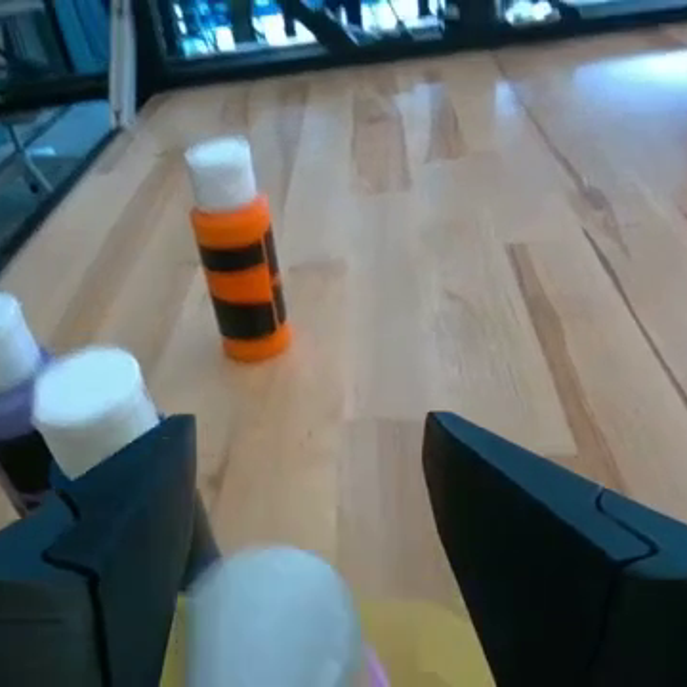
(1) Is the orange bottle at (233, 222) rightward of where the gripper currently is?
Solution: no
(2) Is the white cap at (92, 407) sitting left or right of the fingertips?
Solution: left
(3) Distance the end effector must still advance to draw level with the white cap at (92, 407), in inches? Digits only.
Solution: 1.0
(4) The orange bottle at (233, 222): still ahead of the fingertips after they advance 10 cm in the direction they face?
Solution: yes
